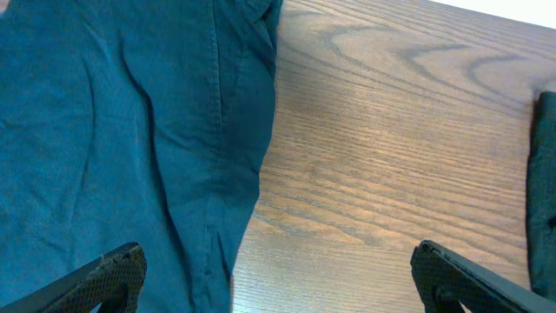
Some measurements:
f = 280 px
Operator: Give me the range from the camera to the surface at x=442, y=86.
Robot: ~37.2 cm
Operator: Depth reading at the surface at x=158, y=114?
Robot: ~25.5 cm
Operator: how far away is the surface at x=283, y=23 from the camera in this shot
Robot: ~36.4 cm
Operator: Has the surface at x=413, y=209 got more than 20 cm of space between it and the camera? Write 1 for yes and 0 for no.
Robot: 1
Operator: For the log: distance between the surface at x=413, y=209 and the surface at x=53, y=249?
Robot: ~35.2 cm
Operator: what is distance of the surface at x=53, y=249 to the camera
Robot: ~22.5 cm
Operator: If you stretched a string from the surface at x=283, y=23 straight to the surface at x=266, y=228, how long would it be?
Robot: ~25.7 cm
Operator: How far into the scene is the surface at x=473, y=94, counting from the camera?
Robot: ~37.6 cm
